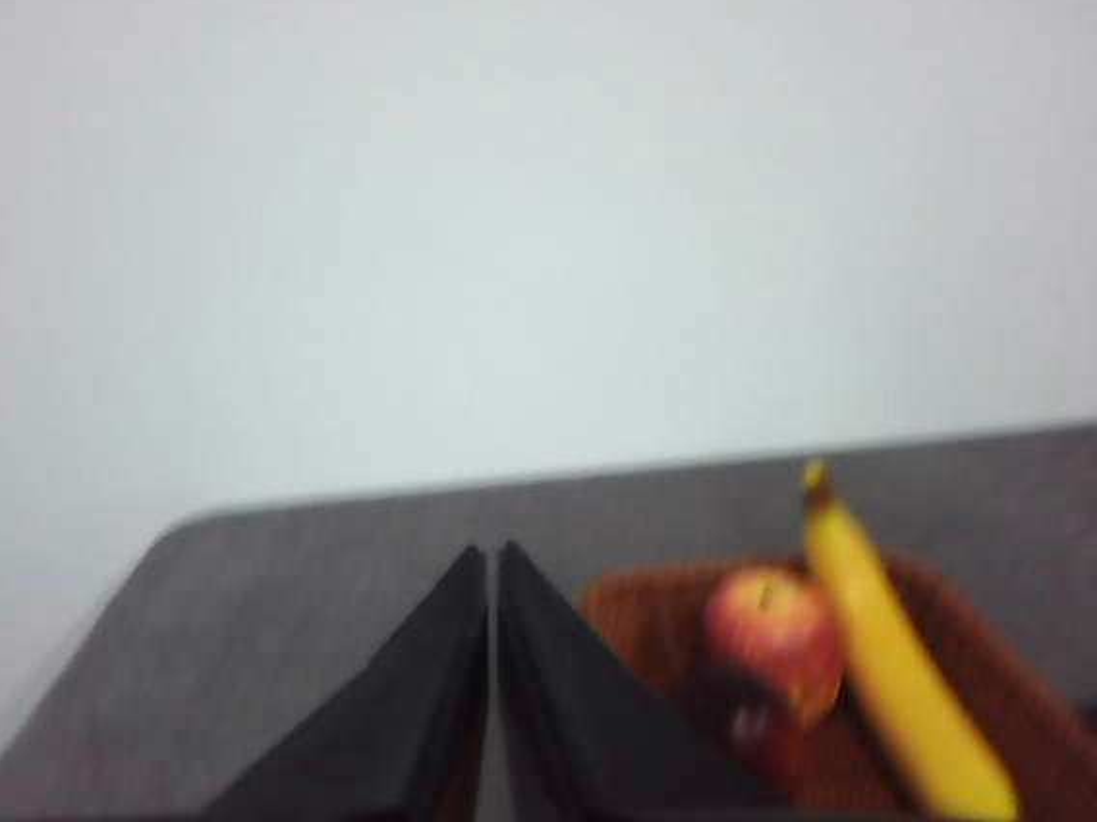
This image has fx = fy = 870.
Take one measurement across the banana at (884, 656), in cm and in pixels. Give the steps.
Physical size ≈ 3.9 cm
Opposite edges: (850, 677), (918, 637)
Size in the image = √((918 - 850)² + (677 - 637)²) = 79 px
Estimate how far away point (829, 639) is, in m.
0.417
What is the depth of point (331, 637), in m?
0.576
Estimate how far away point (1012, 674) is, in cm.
38.9
